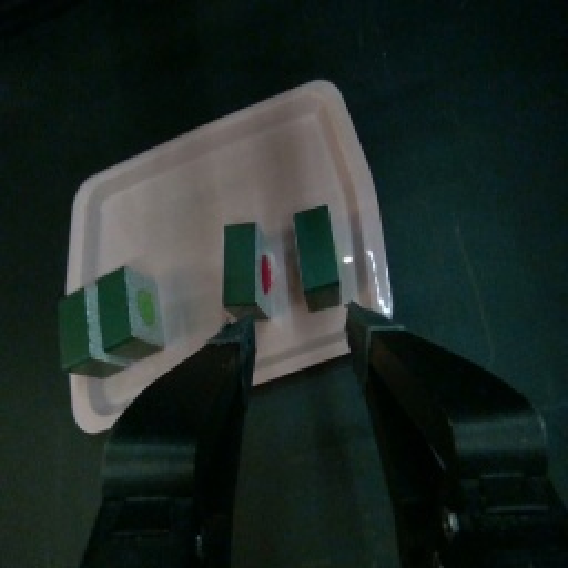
Query: Say the depth of the spot at pixel (x=495, y=54). Measure in inches.
Result: 9.7in
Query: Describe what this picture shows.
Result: A dark two-fingered gripper points toward a pale tray holding four green-topped blocks, on a dark green surface in dim light.
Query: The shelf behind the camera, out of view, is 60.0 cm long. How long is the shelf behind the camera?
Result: The shelf behind the camera is 60.0 cm long.
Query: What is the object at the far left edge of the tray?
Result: It is a green block with pale sides, sitting right against another similar block.
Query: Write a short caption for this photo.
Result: Gripper reaching toward blocks on a tray
Query: What is the depth value of the spot at pixel (x=322, y=358)? Measure in inches.
Result: 8.3in
Query: What's the camera depth reading for the plate @ (x=178, y=189)? Measure in inches.
Result: 10.9in
Query: Tell me how far into the scene the spot at pixel (x=444, y=67) sits, measured from the camera. Measure in inches.
Result: 10.0in
